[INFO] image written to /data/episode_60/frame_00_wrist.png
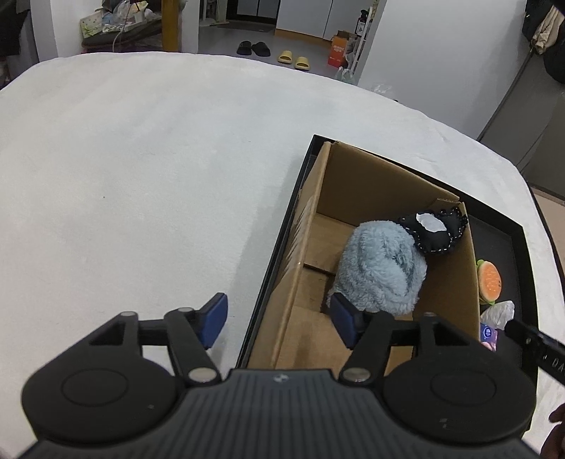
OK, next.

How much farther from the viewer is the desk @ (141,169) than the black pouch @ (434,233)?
Just about 101 mm.
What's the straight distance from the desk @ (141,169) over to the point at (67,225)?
approx 121 mm
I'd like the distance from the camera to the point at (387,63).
Estimated at 1129 mm.
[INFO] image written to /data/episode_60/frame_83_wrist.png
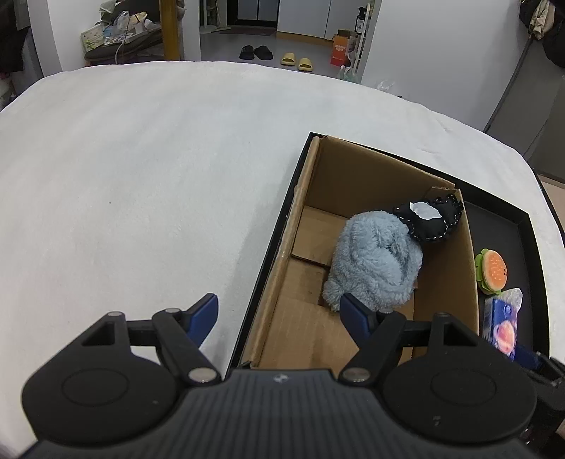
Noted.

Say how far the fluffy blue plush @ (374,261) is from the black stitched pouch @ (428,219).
Around 66 mm, point to point.
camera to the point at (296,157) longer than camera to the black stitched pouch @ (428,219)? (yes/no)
Yes.
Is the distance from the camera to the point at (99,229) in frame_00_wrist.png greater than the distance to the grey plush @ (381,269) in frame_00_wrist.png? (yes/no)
Yes.
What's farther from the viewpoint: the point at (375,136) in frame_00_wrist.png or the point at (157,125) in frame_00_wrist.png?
The point at (375,136) in frame_00_wrist.png.
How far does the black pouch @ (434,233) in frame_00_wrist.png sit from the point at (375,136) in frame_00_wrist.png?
298 mm or so.
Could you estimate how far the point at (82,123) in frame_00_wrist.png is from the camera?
Looks like 339 mm.
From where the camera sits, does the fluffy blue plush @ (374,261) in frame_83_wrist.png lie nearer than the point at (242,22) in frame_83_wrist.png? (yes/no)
Yes.
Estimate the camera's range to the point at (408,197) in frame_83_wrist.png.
The camera is 234 mm from the point at (408,197) in frame_83_wrist.png.
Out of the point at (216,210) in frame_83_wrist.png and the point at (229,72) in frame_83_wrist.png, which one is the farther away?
The point at (229,72) in frame_83_wrist.png is the more distant one.
